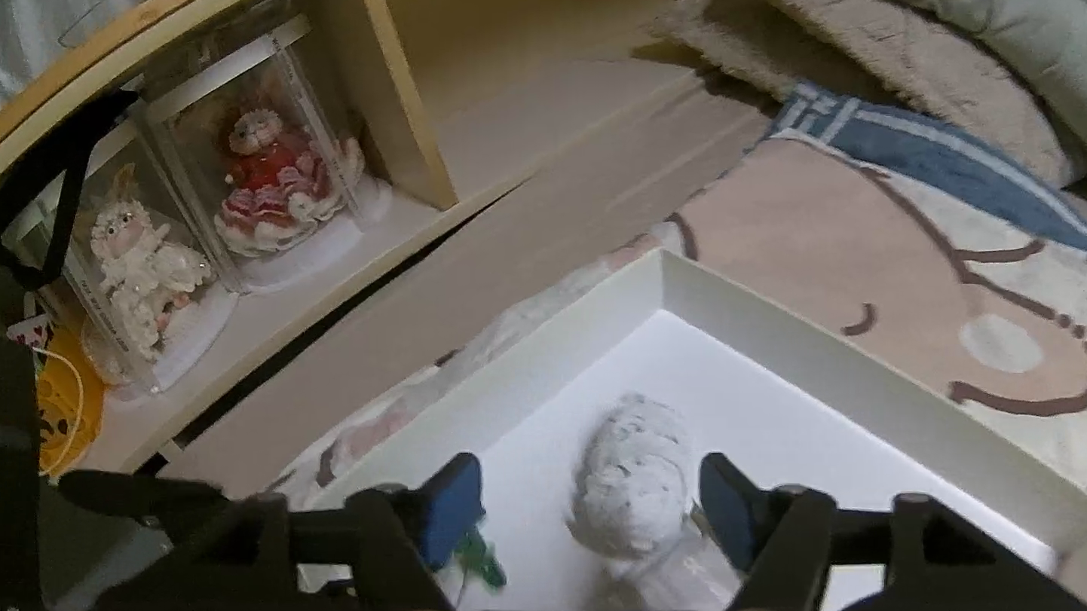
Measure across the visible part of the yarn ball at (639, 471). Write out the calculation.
Physical size ≈ 8.2 cm
Endpoints: (604, 558), (666, 405)
Size in the image = √((666 - 604)² + (558 - 405)²) = 165 px
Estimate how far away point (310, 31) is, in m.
0.407
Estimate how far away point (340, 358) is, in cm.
41.2
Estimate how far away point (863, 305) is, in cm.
35.6
